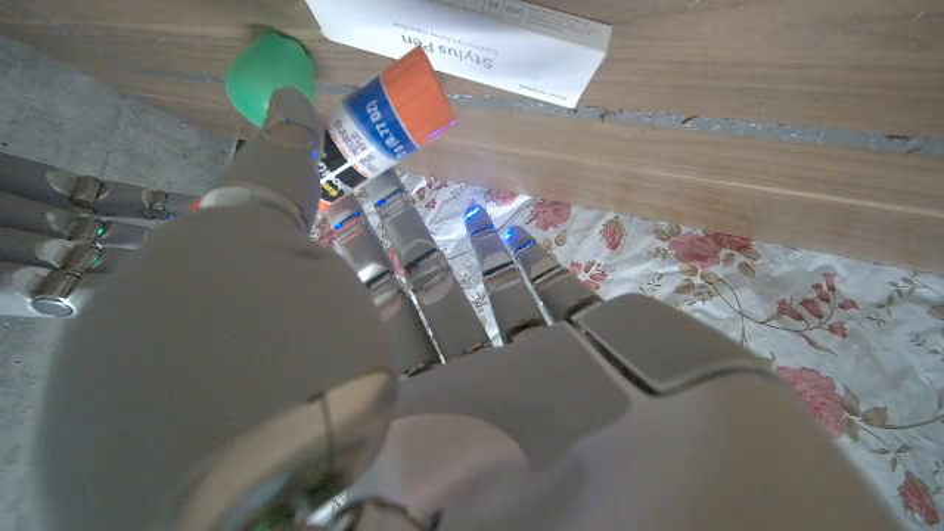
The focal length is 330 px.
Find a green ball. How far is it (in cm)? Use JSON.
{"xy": [273, 65], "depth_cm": 27.0}
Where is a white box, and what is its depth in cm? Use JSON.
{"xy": [512, 44], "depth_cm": 19.6}
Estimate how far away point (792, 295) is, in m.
0.410
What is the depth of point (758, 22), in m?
0.157
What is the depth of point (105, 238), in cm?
17.7
